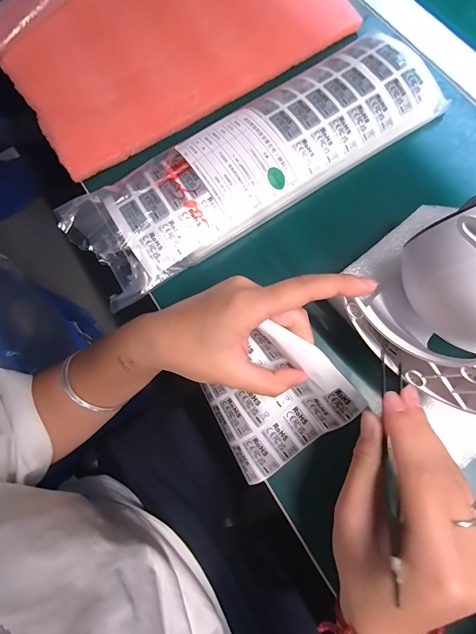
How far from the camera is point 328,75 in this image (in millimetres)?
305

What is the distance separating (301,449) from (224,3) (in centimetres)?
44.7

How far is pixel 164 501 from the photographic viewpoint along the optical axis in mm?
435

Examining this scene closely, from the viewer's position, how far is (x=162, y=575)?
0.314 meters

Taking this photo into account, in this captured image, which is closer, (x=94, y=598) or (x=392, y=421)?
(x=392, y=421)

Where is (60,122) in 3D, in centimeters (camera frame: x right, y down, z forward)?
(-18.0, -19.7, 34.7)

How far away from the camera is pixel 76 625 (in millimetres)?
204

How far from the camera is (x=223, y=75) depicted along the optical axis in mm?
340

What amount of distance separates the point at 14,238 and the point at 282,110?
1.181 meters

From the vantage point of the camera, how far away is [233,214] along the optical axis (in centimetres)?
29.2

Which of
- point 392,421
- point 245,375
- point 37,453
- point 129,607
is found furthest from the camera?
point 37,453

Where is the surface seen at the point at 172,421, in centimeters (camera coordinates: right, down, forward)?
(-9.3, 15.0, 48.9)

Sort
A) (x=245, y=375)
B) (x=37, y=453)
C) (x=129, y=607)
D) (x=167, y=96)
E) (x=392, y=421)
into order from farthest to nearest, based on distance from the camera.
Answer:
1. (x=167, y=96)
2. (x=37, y=453)
3. (x=129, y=607)
4. (x=245, y=375)
5. (x=392, y=421)

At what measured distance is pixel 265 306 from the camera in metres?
0.205

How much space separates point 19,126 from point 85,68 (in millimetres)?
822

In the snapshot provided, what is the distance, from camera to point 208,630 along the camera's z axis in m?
0.330

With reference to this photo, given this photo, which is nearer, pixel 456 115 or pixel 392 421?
pixel 392 421

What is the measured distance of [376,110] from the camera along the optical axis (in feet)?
0.975

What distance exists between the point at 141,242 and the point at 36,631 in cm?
25.8

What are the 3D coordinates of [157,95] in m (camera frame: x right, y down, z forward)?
(-0.078, -0.217, 0.334)

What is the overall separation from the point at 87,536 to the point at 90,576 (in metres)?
0.031

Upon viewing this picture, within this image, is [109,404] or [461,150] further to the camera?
[461,150]

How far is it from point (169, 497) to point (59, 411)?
0.729ft
